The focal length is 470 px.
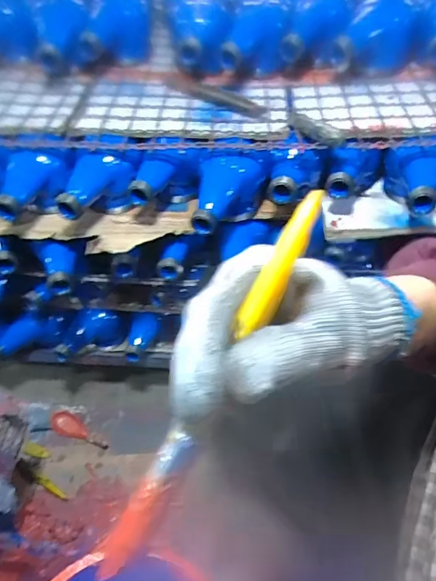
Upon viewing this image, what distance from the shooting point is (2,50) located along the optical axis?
2.299 feet

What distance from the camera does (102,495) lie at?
72.6 cm

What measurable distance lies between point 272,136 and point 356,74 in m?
0.17

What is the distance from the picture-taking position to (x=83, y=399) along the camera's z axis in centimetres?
85.7

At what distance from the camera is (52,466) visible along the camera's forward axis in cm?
75.2

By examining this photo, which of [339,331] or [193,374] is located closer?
[193,374]

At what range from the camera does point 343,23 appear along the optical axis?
0.62m

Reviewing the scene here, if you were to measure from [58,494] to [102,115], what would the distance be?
1.837ft

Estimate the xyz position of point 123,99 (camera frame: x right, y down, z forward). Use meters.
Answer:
(-0.129, -0.257, 0.660)

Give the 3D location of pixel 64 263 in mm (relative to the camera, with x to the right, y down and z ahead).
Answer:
(-207, -35, 638)

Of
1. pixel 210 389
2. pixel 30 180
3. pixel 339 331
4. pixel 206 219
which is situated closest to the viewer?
pixel 210 389

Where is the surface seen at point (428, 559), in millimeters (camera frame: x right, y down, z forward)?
(157, 201, 341)

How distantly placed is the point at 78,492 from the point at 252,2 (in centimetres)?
75.5

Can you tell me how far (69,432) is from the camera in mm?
799

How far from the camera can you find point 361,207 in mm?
622

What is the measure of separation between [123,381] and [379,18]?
0.70 meters

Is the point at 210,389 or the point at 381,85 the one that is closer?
the point at 210,389

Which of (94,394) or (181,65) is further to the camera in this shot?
(94,394)

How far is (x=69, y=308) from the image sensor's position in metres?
0.77

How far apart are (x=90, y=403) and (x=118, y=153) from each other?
47.2 cm

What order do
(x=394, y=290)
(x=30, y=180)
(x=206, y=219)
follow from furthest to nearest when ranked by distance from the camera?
(x=30, y=180)
(x=206, y=219)
(x=394, y=290)

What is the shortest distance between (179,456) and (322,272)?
4.30 inches

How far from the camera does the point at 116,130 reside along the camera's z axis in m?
0.60
